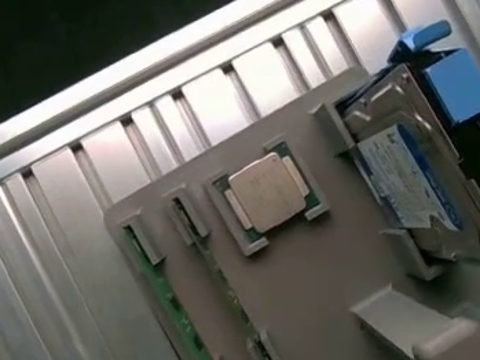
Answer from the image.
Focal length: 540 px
Pushing the hard drive to the grey parts tray @ 255,301 moves it, in depth from the camera, farther
From the square silver processor chip @ 267,191, the spot where the grey parts tray @ 255,301 is lies, in the camera's frame, 0.7 centimetres to the left, 7.4 centimetres down and 1.0 centimetres forward.
The photo shows the hard drive, relative to the square silver processor chip, on the right.
In this shot, the vertical image direction of the grey parts tray @ 255,301 with respect to the hard drive is down.
